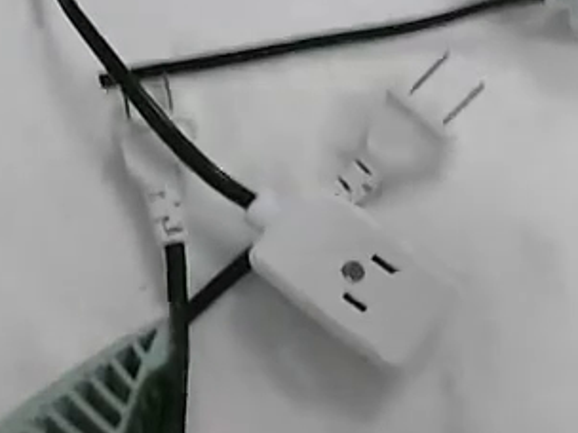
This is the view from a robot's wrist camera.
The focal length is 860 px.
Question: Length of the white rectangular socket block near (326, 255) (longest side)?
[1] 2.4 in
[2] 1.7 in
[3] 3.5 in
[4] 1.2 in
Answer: [2] 1.7 in

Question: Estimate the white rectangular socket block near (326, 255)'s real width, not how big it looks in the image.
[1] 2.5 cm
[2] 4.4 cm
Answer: [1] 2.5 cm

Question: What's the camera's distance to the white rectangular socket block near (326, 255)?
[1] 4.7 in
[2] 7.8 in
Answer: [2] 7.8 in

